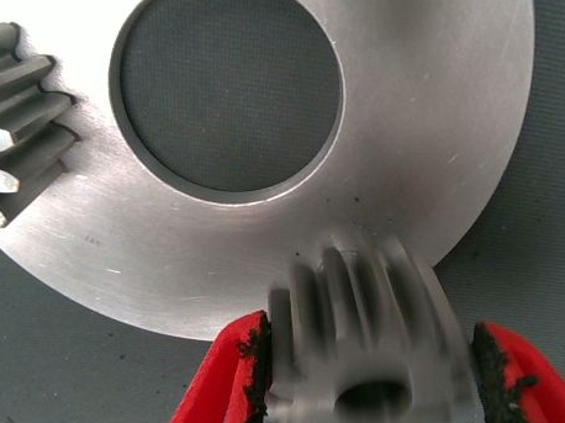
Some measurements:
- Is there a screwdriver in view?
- No, there's no screwdriver in view.
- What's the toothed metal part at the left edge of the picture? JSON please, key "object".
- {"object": "gear"}
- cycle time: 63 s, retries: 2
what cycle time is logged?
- The logged cycle time is 63 s.
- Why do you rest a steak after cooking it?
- Resting lets the juices settle back into the meat so fewer run out when you cut it.
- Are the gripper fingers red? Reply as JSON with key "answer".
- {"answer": "yes"}
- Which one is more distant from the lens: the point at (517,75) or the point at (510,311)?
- the point at (510,311)
